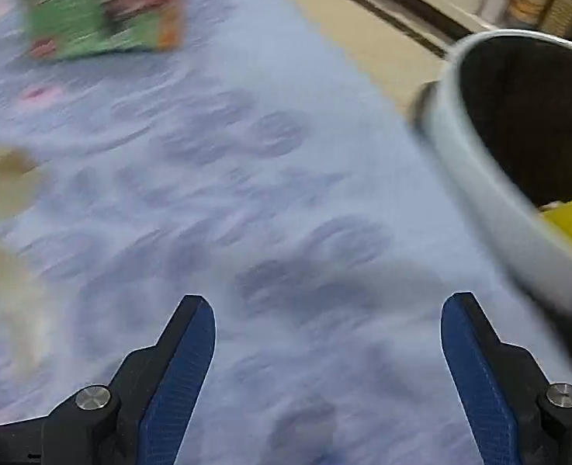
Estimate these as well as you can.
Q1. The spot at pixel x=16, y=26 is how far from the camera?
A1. Roughly 9.1 inches from the viewpoint.

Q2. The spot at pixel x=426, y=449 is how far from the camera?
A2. Roughly 5.2 inches from the viewpoint.

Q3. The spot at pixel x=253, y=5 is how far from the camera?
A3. Roughly 9.4 inches from the viewpoint.

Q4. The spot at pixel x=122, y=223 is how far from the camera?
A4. Roughly 6.5 inches from the viewpoint.

